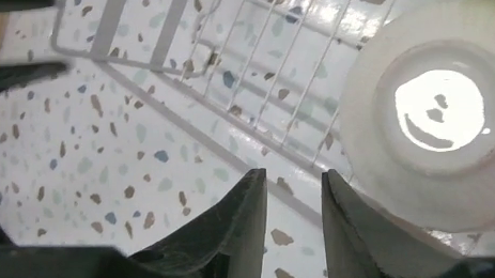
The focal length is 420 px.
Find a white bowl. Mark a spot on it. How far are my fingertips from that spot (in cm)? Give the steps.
Where the fingertips would meet: pixel (292, 179), depth: about 14.9 cm
White bowl: pixel (466, 101), depth: about 16.2 cm
Forward = object depth - fingertip depth = 16.2 - 14.9 = 1.3 cm
Right of the fingertips: about 6.7 cm
Down from the fingertips: about -2.8 cm
Distance = sqrt(forward^2 + right^2 + down^2) = sqrt(1.3^2 + 6.7^2 + (-2.8)^2) = 7.4 cm
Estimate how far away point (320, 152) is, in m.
0.321
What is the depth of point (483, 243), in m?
0.262
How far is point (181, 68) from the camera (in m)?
0.396
